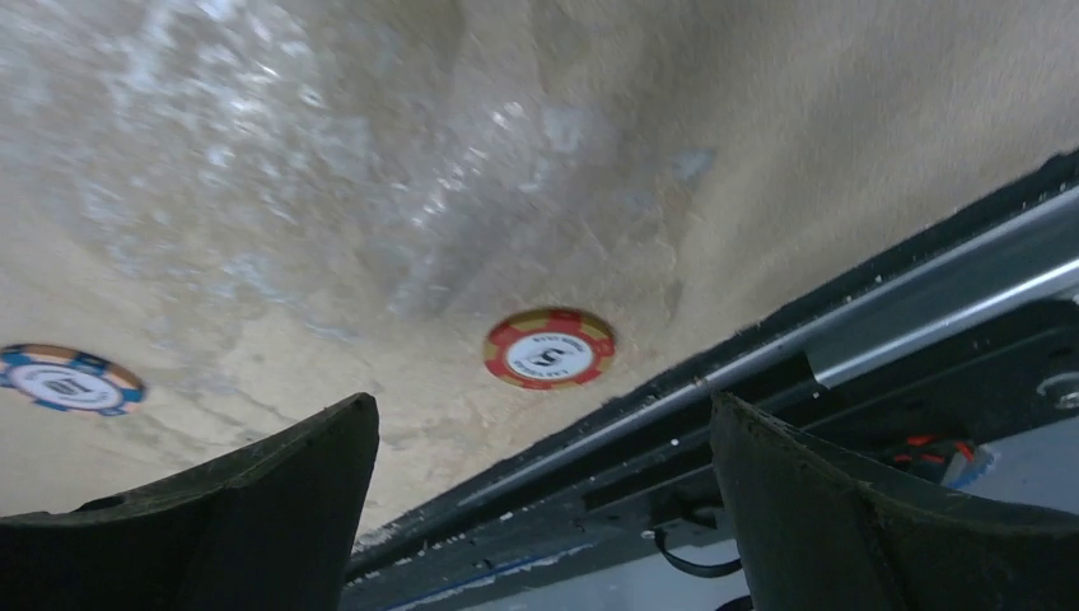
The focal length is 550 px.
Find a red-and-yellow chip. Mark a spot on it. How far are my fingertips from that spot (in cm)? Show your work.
Where the fingertips would meet: pixel (542, 411), depth ≈ 14.8 cm
Red-and-yellow chip: pixel (549, 346), depth ≈ 16.6 cm
Forward = object depth - fingertip depth = 16.6 - 14.8 = 1.8 cm
Right of the fingertips ≈ 0.2 cm
Down from the fingertips ≈ -1.6 cm
Straight-line distance = sqrt(forward^2 + right^2 + down^2) = sqrt(1.8^2 + 0.2^2 + (-1.6)^2) = 2.4 cm
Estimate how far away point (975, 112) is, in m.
0.109
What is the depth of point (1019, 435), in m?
0.214
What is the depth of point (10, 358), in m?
0.160
